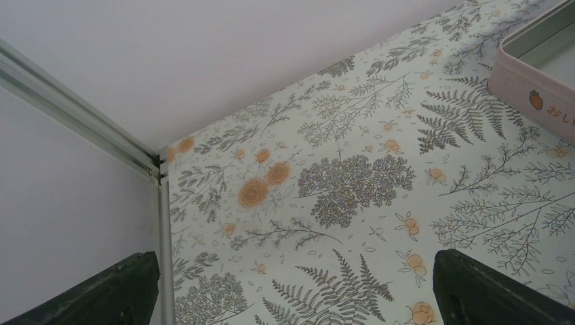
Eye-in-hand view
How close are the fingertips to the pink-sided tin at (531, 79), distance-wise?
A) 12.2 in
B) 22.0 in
A
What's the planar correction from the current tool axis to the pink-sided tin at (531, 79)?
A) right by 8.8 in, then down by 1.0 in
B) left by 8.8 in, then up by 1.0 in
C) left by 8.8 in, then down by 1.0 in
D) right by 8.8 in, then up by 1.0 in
D
